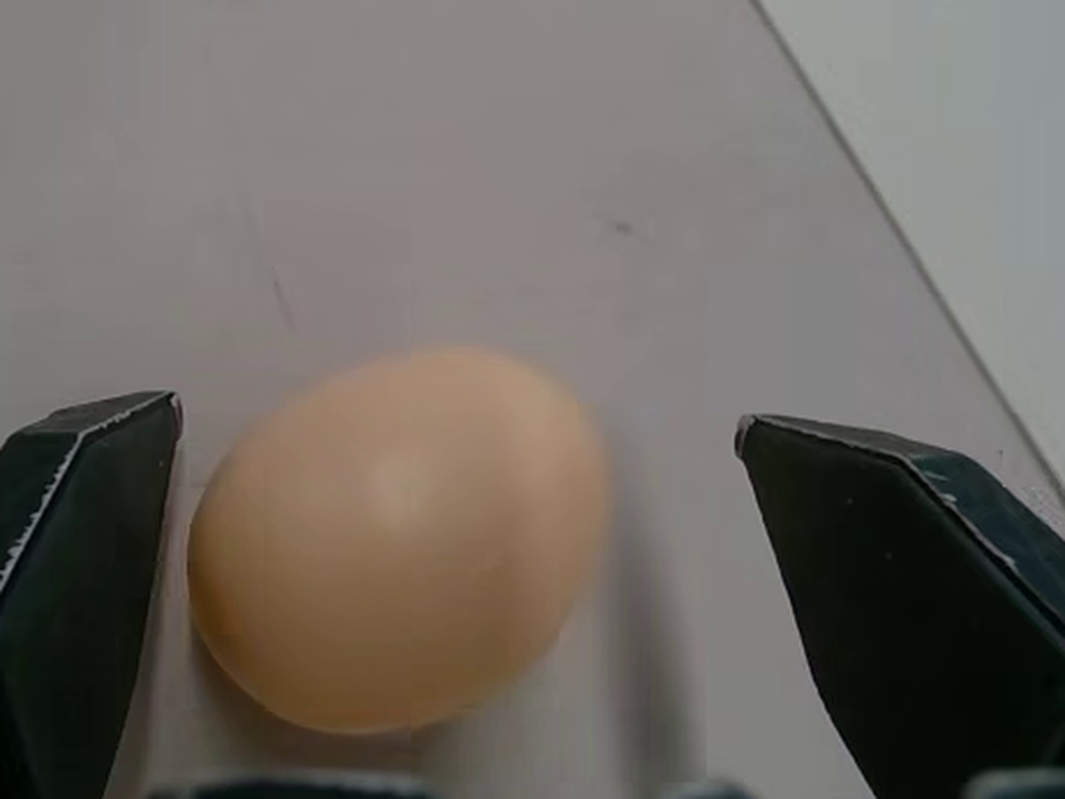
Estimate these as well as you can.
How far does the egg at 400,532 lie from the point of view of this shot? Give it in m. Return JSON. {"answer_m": 0.086}
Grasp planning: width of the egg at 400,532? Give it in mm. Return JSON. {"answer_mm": 49}
